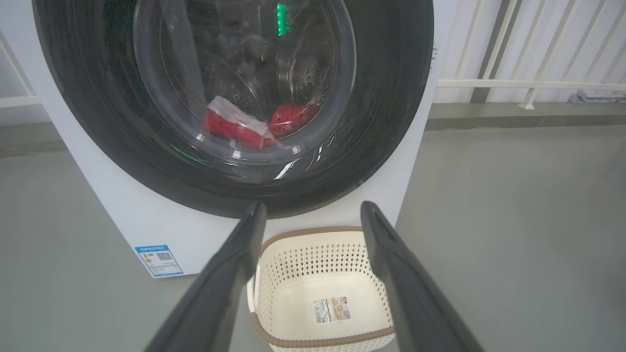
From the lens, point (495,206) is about 76.7 centimeters away.
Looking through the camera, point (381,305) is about 50.7 centimeters away.
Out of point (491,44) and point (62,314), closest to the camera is point (62,314).
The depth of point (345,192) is 41.2 centimeters.
